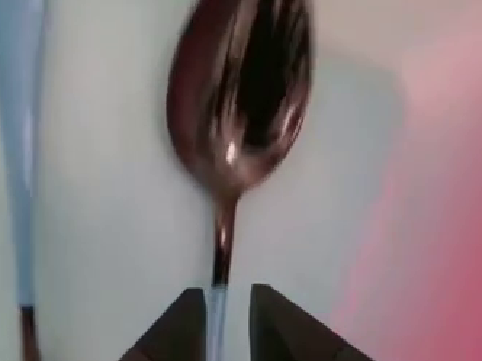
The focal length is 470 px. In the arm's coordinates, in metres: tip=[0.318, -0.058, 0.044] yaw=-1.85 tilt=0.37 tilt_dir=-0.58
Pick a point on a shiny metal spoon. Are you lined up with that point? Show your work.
Shiny metal spoon: pixel (243, 61)
Going straight down, the gripper lands at: (194, 285)
Offset right in the image ≈ 0.010 m
Offset up in the image ≈ 0.063 m
Image right, in the arm's axes = (cos(yaw), sin(yaw)) = (cos(-1.85), sin(-1.85)) = (-0.276, -0.961)
Image up, in the arm's axes = (-sin(yaw), cos(yaw)) = (0.961, -0.276)
Move = offset right × image right + offset up × image up = 0.010 × (-0.276, -0.961) + 0.063 × (0.961, -0.276) = (0.058, -0.027) m
Target = tip + move = (0.318, -0.058) + (0.058, -0.027) = (0.376, -0.085) m
Length of the move = √(0.058² + (-0.027)²) = 0.064 m
Lined up (within 0.02 m)? 0.064 ≥ 0.02, so no
